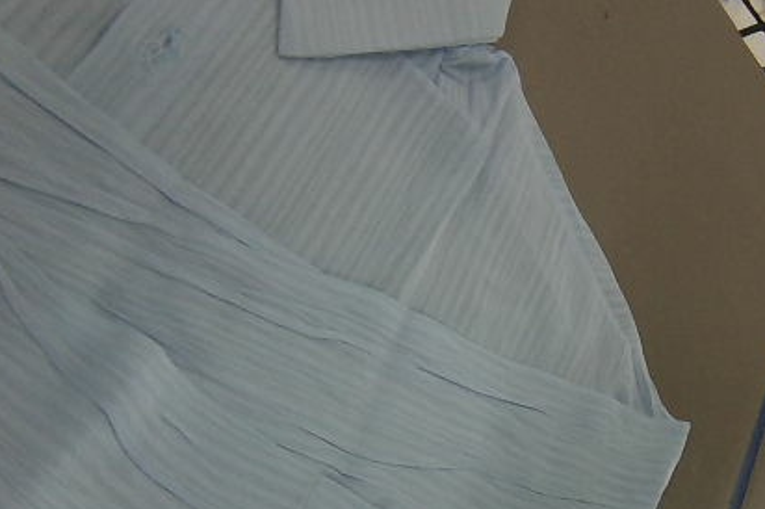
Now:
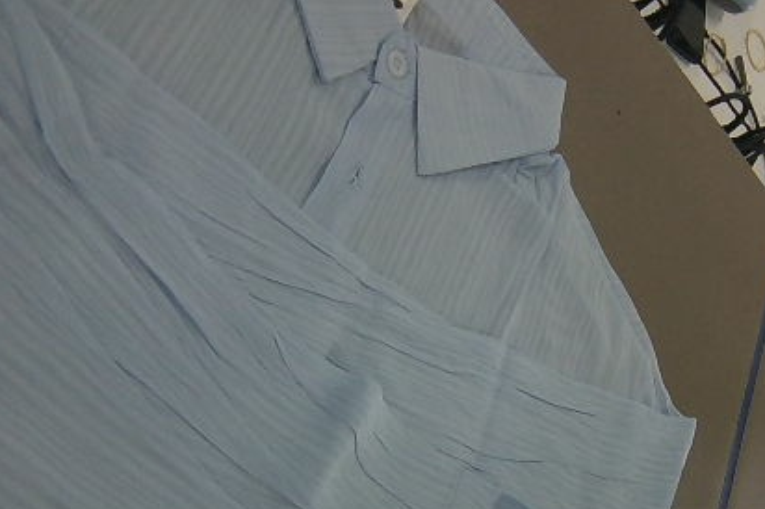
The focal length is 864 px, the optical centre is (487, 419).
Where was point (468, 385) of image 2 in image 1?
[339, 357]
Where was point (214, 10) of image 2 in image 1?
out of view
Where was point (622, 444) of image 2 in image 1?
[580, 452]
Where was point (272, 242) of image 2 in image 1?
[2, 121]
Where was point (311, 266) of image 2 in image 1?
[72, 164]
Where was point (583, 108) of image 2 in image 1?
[551, 0]
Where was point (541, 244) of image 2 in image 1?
[472, 172]
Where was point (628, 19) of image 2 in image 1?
out of view
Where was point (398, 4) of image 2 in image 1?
out of view
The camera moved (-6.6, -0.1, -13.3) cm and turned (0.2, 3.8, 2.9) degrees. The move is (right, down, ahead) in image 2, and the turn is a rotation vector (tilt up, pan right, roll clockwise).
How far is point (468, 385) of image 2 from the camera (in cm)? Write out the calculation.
Match in image 1: (339, 357)
Lens distortion: small
Corrected for the turn = (339, 357) rotated by (-0.2, -3.8, -2.9) degrees = (276, 368)
Shift in x = 276 - 468 = -192 px
Pixels from centre = 276 - 487 = -211 px
Depth = (focal length * move right - pixels from centre * move ahead) / shift = (864 * (-6.6) - (-211) * (-13.3)) / (-192) = (-5702.4 - 2806.3) / (-192) = -8508.7 / (-192) = 44.3 cm
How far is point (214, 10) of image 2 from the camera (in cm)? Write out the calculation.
Match in image 1: out of view, so can't triangulate
Depth by eye ≈ 35.7 cm
